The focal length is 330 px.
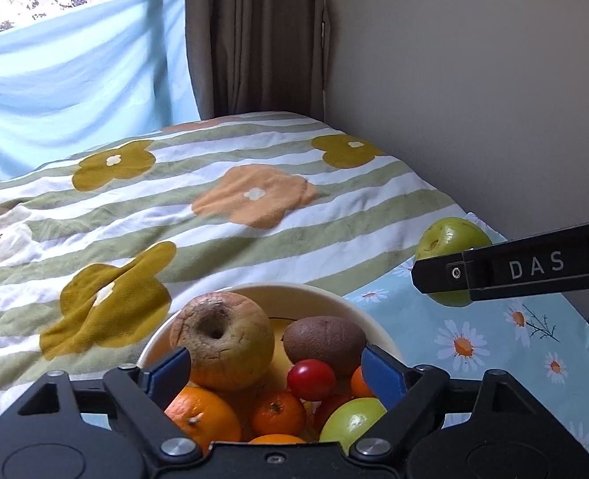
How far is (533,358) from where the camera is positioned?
0.26 meters

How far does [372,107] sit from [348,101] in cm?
13.3

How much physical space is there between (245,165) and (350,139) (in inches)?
15.06

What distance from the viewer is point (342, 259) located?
24.09 inches

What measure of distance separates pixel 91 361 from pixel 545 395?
0.58m

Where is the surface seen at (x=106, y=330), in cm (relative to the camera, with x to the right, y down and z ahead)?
(-29.5, 13.7, 44.4)

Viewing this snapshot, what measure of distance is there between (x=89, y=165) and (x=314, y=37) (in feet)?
3.24

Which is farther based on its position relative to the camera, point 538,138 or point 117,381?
point 538,138

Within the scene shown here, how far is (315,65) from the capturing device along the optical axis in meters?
1.26

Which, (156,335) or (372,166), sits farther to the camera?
(372,166)

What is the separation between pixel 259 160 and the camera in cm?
90.1

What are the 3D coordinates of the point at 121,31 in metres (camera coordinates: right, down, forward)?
(-0.661, -0.857, 0.990)

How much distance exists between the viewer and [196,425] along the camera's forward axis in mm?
158

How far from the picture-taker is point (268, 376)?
0.24m

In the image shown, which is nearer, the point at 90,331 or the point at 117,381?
the point at 117,381

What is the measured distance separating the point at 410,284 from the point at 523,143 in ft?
2.19

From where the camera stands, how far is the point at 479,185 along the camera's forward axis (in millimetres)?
854

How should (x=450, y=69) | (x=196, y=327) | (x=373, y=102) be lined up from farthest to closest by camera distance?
(x=373, y=102)
(x=450, y=69)
(x=196, y=327)

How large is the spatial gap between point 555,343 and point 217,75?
4.526ft

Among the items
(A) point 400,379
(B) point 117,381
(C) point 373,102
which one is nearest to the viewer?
(B) point 117,381

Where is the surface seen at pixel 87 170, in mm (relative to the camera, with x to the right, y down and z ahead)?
(-602, -222, 823)

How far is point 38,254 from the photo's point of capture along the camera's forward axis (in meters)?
0.59

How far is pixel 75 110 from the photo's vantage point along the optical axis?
3.468ft
